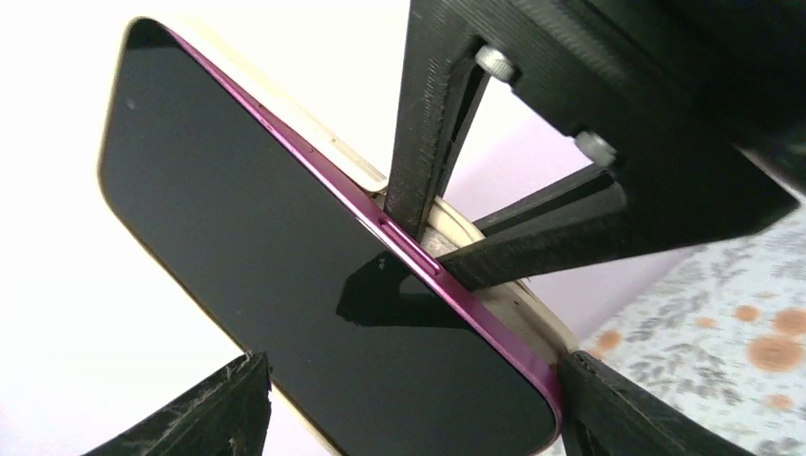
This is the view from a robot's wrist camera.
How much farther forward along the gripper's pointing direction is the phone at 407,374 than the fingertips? approx. 0.7 centimetres
